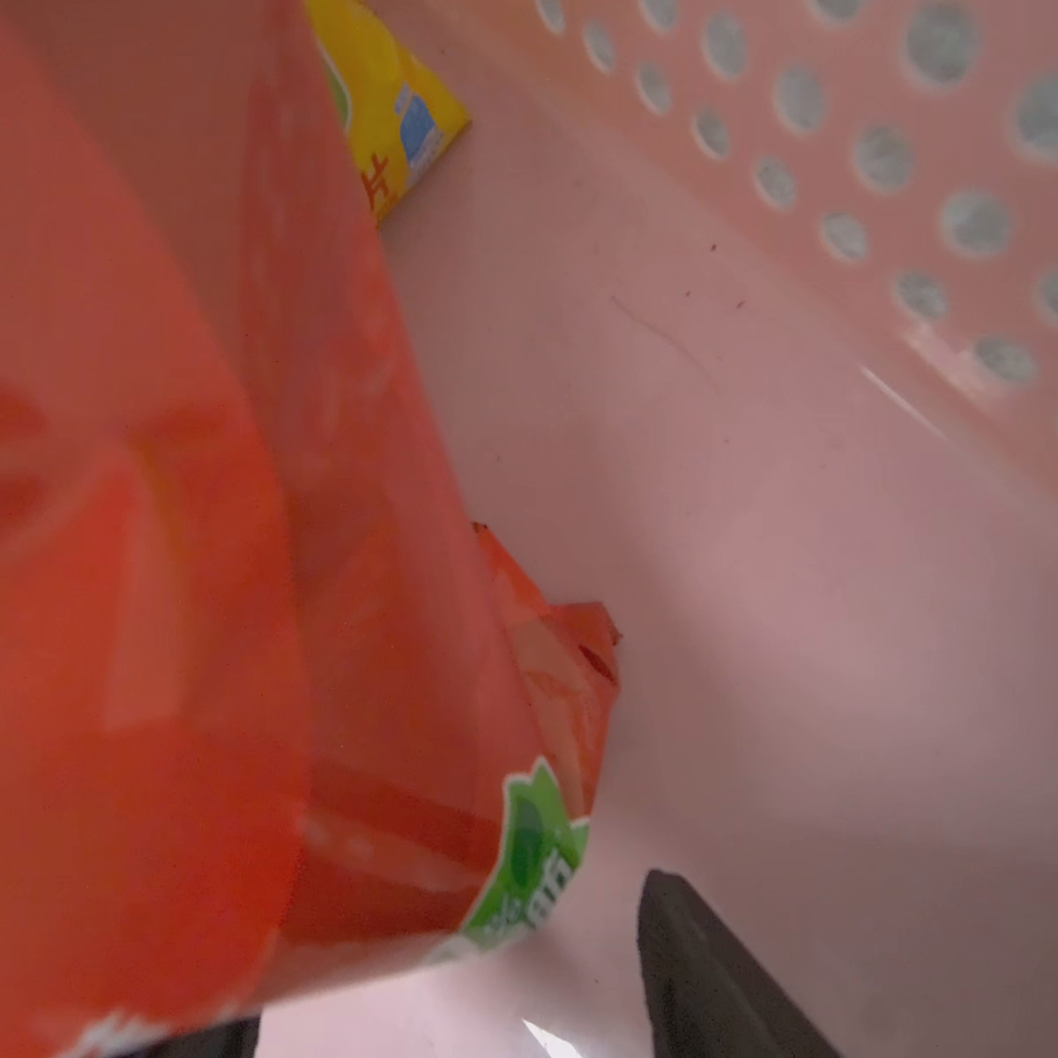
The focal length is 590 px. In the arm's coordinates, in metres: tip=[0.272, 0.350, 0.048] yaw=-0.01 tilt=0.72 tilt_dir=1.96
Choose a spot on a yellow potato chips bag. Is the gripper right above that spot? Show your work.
Yellow potato chips bag: at (423, 108)
Where the gripper would land: (507, 845)
Error right in the image ≈ -0.014 m
Error up in the image ≈ 0.152 m
Image right, in the arm's axes = (cos(yaw), sin(yaw)) = (cos(-0.01), sin(-0.01)) = (1.000, -0.010)
Image up, in the arm's axes = (-sin(yaw), cos(yaw)) = (0.010, 1.000)
Move = error right · image right + error up · image up = -0.014 · (1.000, -0.010) + 0.152 · (0.010, 1.000) = (-0.012, 0.152) m
New position = tip + move = (0.272, 0.350) + (-0.012, 0.152) = (0.260, 0.502) m
Length of the move = √((-0.012)² + 0.152²) = 0.152 m
Lined up (within 0.02 m)? 0.152 ≥ 0.02, so no
